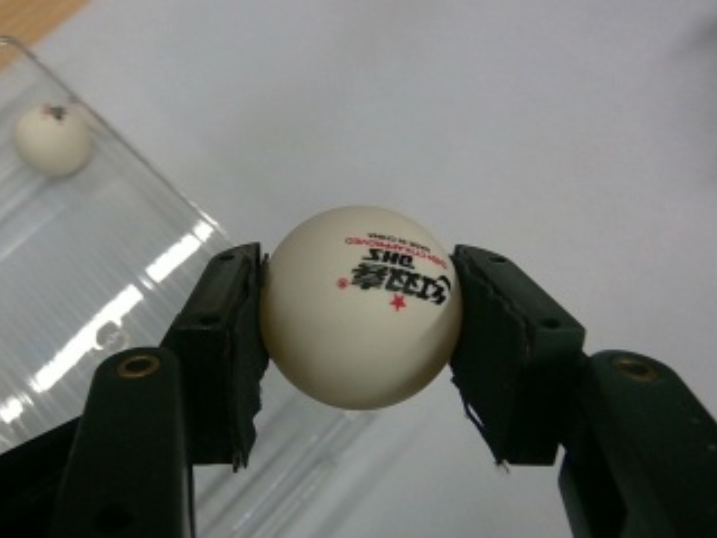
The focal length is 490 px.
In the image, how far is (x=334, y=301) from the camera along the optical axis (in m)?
0.087

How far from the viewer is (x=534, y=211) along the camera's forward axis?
1.035 feet

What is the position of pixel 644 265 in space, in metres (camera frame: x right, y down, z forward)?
(0.175, -0.002, 0.317)

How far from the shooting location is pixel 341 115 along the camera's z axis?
31.3cm

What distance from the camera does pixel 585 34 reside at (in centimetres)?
34.9

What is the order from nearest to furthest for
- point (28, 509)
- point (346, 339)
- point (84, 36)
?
point (28, 509) → point (346, 339) → point (84, 36)

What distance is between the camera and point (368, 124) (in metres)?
0.314

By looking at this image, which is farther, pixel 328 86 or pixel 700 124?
pixel 700 124

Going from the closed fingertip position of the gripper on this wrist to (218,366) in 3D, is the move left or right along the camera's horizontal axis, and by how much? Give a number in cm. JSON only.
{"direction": "left", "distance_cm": 2.1}

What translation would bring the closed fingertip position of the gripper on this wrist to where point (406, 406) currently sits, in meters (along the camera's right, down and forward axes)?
(0.028, 0.072, 0.166)

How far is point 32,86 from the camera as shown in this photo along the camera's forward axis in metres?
0.290

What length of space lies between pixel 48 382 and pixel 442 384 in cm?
22.4

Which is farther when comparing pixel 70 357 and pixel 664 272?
pixel 664 272

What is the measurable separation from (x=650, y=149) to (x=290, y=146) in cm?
23.6

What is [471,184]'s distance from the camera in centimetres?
31.4

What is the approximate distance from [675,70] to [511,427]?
1.211ft

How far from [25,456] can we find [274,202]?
0.800 ft

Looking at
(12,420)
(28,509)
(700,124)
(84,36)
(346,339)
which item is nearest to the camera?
(28,509)

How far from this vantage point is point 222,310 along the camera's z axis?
0.078 m

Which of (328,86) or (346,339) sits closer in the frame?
(346,339)

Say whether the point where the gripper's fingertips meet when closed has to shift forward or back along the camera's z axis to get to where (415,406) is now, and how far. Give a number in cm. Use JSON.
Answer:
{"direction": "forward", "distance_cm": 16.7}

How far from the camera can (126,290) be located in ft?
0.889

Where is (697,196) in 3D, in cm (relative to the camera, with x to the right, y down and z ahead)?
(21.6, -4.7, 33.2)

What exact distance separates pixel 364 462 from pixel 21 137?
10.22 inches

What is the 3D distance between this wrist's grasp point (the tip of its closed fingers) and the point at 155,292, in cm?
19.9

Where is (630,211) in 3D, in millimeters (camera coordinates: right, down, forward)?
(171, -36, 324)

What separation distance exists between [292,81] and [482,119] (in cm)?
12.7
